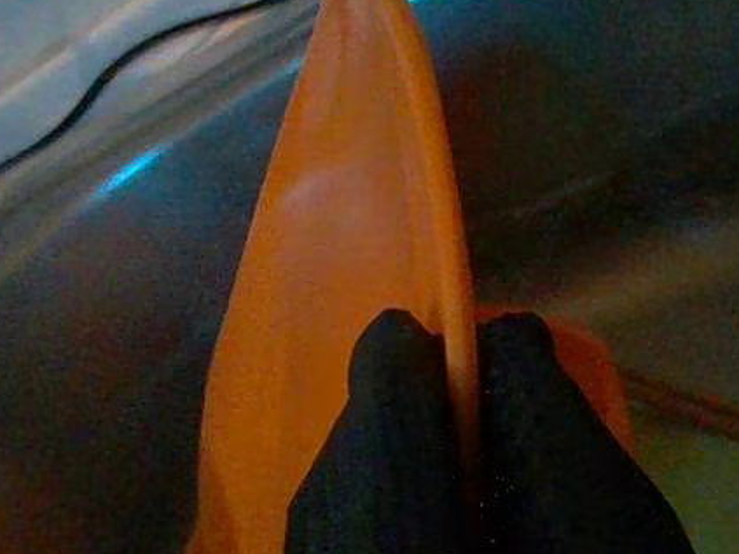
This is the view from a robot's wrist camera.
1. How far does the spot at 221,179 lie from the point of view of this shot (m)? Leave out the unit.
0.32
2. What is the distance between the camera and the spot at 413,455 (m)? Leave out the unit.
0.07
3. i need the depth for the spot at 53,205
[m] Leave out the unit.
0.32
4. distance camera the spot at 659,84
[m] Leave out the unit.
0.28
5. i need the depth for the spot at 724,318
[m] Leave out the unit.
0.29
